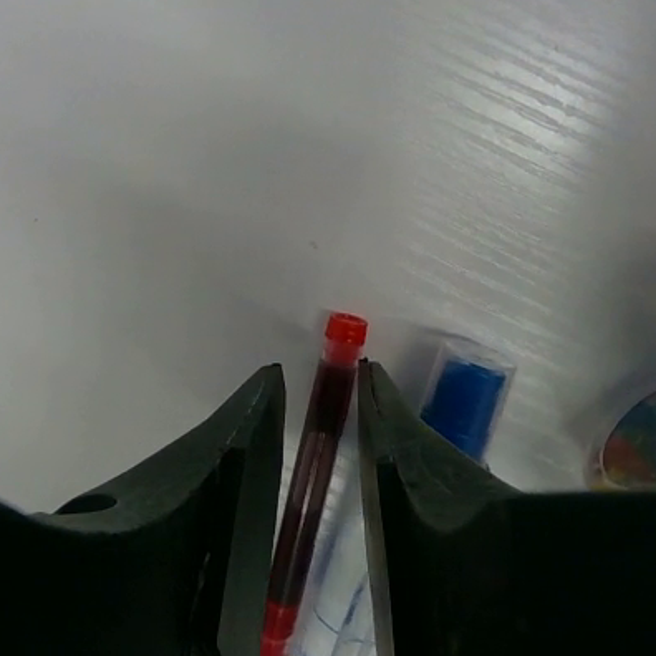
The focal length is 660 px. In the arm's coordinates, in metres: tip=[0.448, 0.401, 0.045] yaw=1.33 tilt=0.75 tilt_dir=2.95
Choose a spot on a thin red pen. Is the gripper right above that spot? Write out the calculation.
Thin red pen: pixel (345, 332)
Where the gripper would land: (322, 369)
Offset right in the picture: about 0.005 m
Offset up in the picture: about 0.008 m
Picture right, in the arm's axes = (cos(yaw), sin(yaw)) = (cos(1.33), sin(1.33)) = (0.238, 0.971)
Picture up, in the arm's axes = (-sin(yaw), cos(yaw)) = (-0.971, 0.238)
Move = offset right * picture right + offset up * picture up = 0.005 * (0.238, 0.971) + 0.008 * (-0.971, 0.238) = (-0.007, 0.007) m
Target = tip + move = (0.448, 0.401) + (-0.007, 0.007) = (0.441, 0.408) m
Distance to move = sqrt((-0.007)^2 + 0.007^2) = 0.010 m
Lined up (within 0.02 m)? 0.010 < 0.02, so yes
